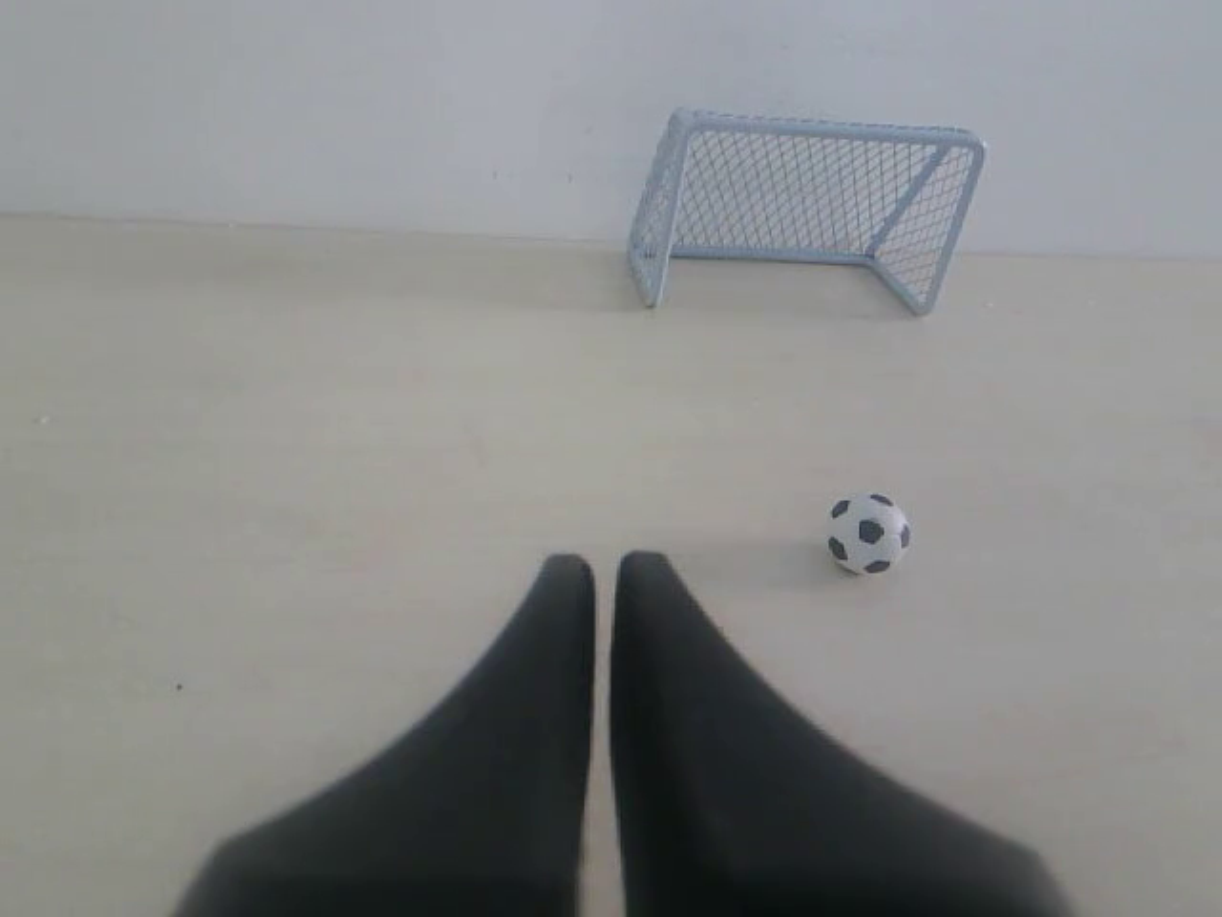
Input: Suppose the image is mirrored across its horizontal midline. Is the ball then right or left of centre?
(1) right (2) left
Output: 1
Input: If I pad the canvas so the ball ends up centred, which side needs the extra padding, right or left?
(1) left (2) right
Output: 2
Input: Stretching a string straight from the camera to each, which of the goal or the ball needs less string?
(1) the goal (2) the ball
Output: 2
